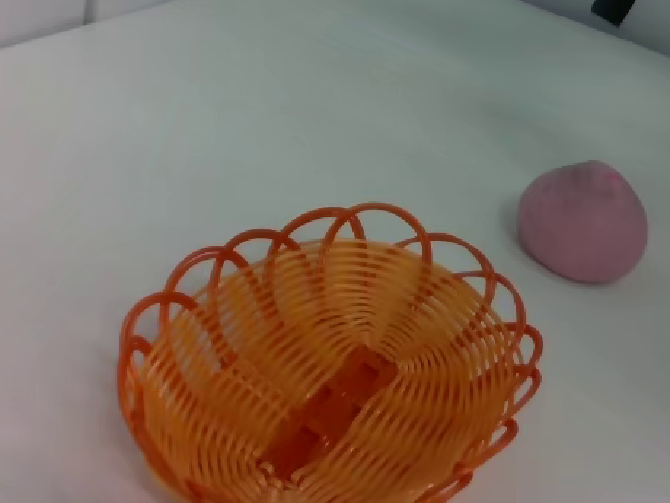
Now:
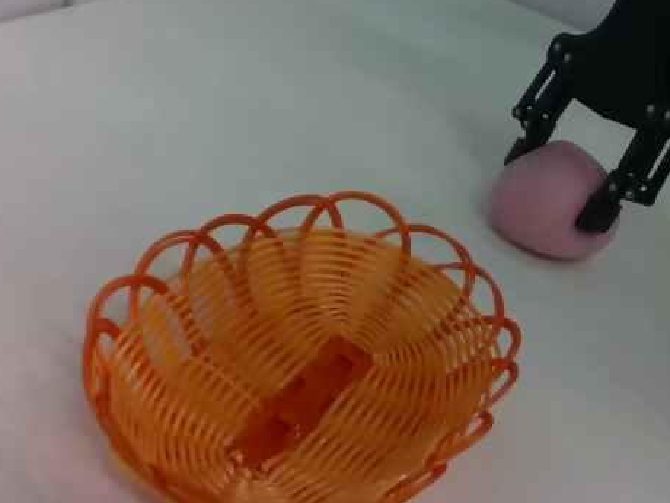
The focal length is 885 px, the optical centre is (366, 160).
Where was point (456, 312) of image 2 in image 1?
[478, 319]
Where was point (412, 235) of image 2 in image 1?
[433, 244]
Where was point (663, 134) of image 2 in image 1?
moved
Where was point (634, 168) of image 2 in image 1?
moved
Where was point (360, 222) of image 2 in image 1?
[381, 232]
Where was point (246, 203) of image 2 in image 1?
[269, 215]
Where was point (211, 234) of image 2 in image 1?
[237, 249]
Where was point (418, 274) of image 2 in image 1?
[440, 282]
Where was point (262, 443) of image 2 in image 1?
[292, 454]
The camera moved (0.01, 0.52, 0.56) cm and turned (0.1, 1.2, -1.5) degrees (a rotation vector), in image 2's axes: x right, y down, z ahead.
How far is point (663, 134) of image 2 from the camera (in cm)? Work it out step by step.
Match in image 1: it moved, so can't triangulate
Depth ≈ 40.1 cm
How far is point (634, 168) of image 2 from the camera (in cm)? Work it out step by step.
Match in image 1: it moved, so can't triangulate
Depth ≈ 40.9 cm
